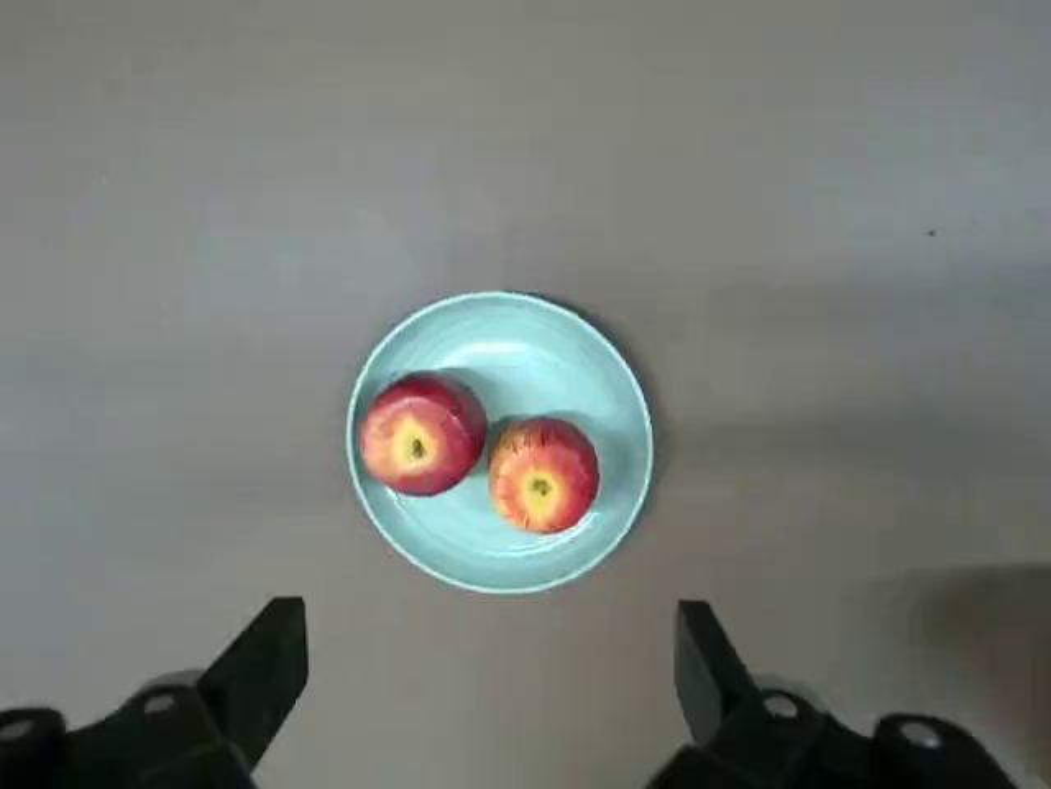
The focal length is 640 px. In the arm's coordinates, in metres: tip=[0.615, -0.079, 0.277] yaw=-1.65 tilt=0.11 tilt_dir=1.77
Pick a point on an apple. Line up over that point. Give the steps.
Apple: pixel (546, 461)
Spot straight below the gripper: (563, 427)
Error right in the image ~ -0.009 m
Error up in the image ~ -0.017 m
Image right, in the arm's axes = (cos(yaw), sin(yaw)) = (cos(-1.65), sin(-1.65)) = (-0.079, -0.997)
Image up, in the arm's axes = (-sin(yaw), cos(yaw)) = (0.997, -0.079)
Move = error right * image right + error up * image up = -0.009 * (-0.079, -0.997) + (-0.017) * (0.997, -0.079) = (-0.016, 0.010) m
New position = tip + move = (0.615, -0.079) + (-0.016, 0.010) = (0.599, -0.069) m
Distance to move = sqrt((-0.016)**2 + 0.010**2) = 0.019 m
Lined up before the move (within 0.02 m)? 0.019 < 0.02, so yes
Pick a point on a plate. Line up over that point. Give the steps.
Plate: pixel (531, 357)
Spot straight below the gripper: (563, 427)
Error right in the image ~ -0.024 m
Error up in the image ~ 0.038 m
Image right, in the arm's axes = (cos(yaw), sin(yaw)) = (cos(-1.65), sin(-1.65)) = (-0.079, -0.997)
Image up, in the arm's axes = (-sin(yaw), cos(yaw)) = (0.997, -0.079)
Move = error right * image right + error up * image up = -0.024 * (-0.079, -0.997) + 0.038 * (0.997, -0.079) = (0.040, 0.021) m
New position = tip + move = (0.615, -0.079) + (0.040, 0.021) = (0.655, -0.058) m
Distance to move = sqrt(0.040**2 + 0.021**2) = 0.045 m
Lined up before the move (within 0.02 m)? 0.045 >= 0.02, so no
